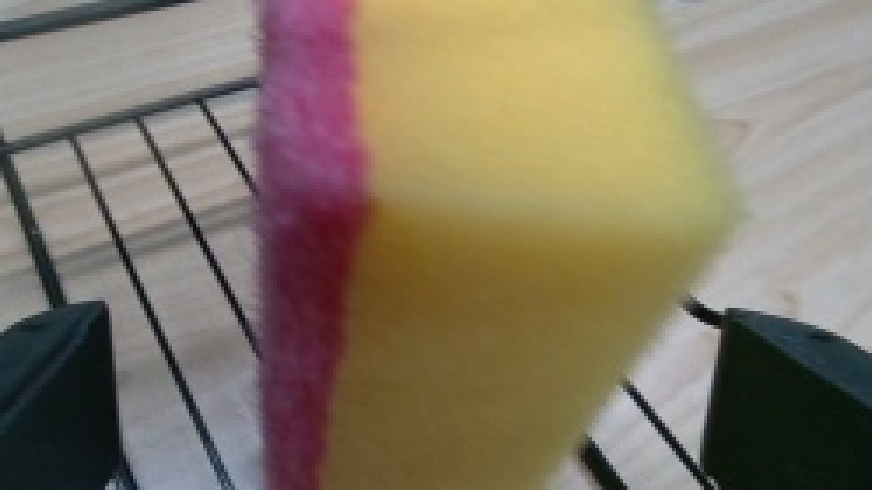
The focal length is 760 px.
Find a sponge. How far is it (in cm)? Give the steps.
Position in the image: (499, 208)
Opposite edges: (260, 253), (709, 253)
Size in the image = 709 - 260 = 449 px
True size ≈ 2.8 cm
Distance = focal length · true size / size in the image = 760 · 2.8 / 449 = 4.7 cm
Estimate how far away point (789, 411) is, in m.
0.087
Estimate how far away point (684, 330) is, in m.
0.218
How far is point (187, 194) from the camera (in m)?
0.232
